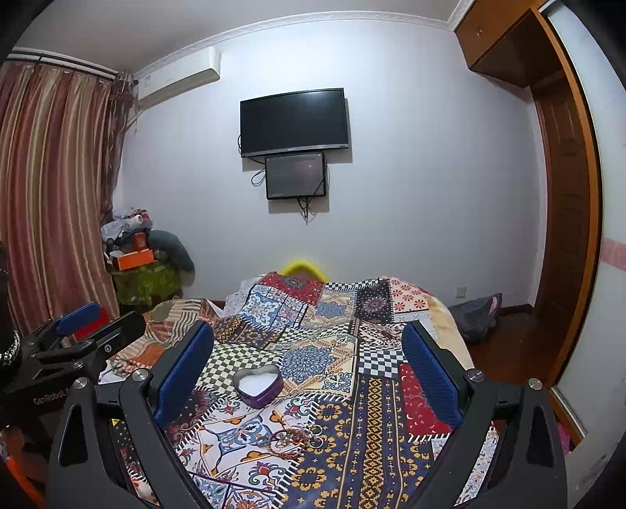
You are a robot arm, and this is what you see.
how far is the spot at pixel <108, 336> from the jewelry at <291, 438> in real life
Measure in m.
0.30

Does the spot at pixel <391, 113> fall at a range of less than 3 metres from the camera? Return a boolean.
True

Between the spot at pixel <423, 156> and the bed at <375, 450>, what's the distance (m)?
1.67

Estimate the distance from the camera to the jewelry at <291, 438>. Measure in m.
0.28

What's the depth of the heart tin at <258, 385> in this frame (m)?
0.43

